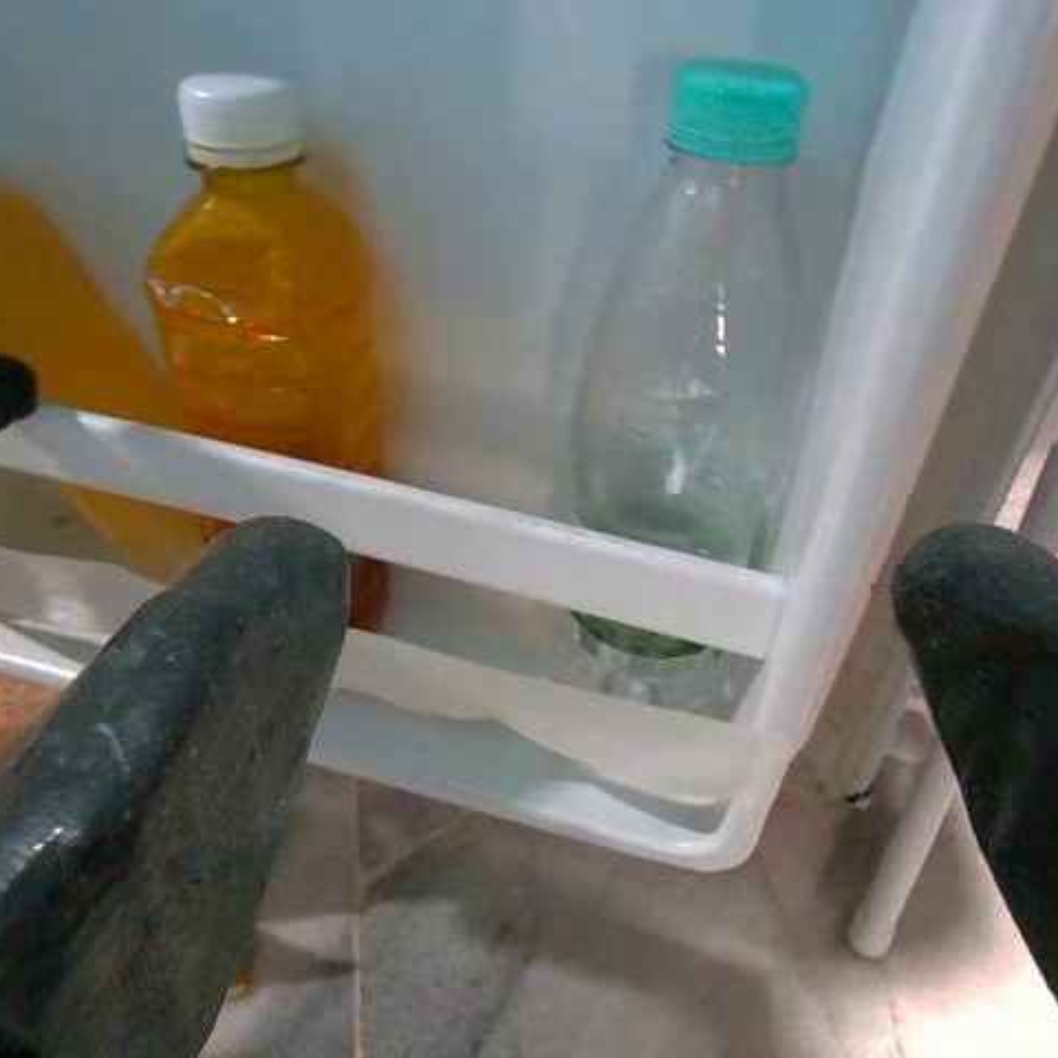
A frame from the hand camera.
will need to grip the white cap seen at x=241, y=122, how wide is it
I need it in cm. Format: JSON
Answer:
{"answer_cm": 2.0}
